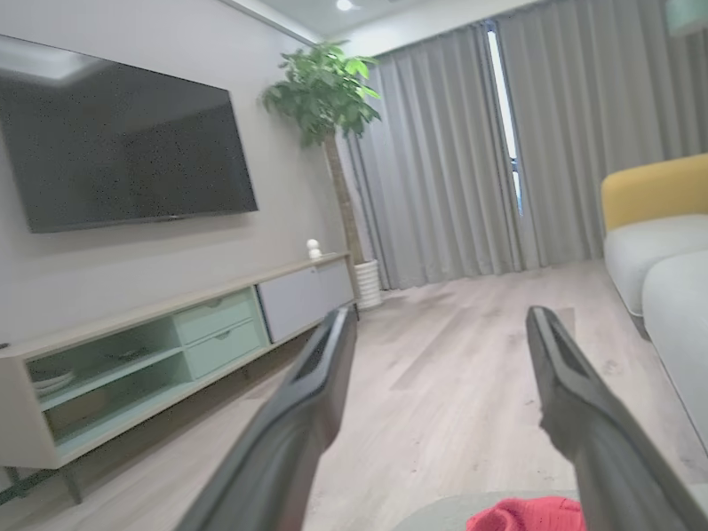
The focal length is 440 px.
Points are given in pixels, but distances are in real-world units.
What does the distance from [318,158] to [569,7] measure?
7.383 ft

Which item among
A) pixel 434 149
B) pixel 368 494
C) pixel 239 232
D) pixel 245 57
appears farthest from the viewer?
pixel 434 149

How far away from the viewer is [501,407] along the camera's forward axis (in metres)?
1.336

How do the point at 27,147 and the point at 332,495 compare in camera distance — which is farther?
the point at 27,147

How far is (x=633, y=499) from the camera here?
2.10 inches

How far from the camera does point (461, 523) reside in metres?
0.404

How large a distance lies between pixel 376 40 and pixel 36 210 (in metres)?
2.935

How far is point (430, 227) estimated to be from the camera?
151.88 inches

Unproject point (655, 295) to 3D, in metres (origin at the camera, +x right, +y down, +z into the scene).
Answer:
(0.894, 0.086, 1.152)

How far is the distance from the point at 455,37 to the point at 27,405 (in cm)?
357.1

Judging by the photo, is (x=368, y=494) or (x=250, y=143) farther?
(x=250, y=143)

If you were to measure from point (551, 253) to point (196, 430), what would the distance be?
284.8 centimetres

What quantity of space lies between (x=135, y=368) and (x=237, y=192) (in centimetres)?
123.7

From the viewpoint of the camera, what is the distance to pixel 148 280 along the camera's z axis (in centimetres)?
222.8

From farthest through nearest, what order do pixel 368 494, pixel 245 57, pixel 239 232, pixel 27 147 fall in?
pixel 245 57 > pixel 239 232 > pixel 27 147 > pixel 368 494

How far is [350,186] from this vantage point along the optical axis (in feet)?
13.480

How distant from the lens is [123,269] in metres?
2.133

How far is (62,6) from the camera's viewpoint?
2.092m

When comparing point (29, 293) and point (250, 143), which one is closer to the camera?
point (29, 293)

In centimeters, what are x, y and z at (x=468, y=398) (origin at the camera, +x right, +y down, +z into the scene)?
(39.9, 46.7, 146.3)

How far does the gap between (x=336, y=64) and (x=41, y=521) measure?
2931mm

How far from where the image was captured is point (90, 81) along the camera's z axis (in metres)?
2.035

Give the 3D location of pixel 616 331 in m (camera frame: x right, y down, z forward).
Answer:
(1.114, 0.280, 1.671)
